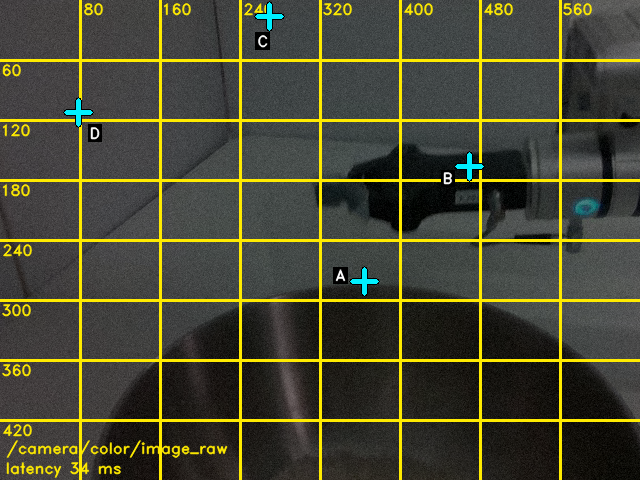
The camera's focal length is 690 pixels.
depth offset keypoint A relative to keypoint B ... 10.6 cm.
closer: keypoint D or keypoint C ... Keypoint D.
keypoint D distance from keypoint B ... 34.7 cm.
